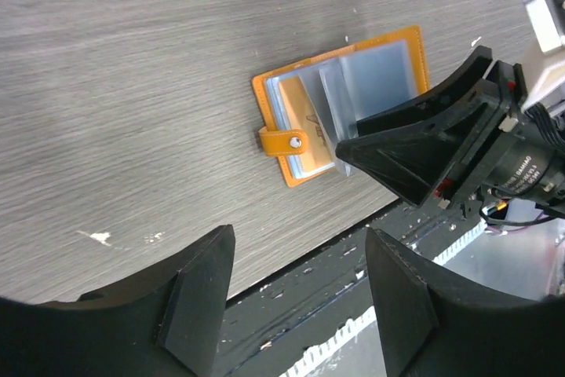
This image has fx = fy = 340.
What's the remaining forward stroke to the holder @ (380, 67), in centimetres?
Still 18.6 centimetres.
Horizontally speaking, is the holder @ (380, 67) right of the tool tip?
yes
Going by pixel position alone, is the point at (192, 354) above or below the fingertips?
In the 2D image, the point at (192, 354) is below the fingertips.
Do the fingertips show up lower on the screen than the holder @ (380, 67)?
Yes.
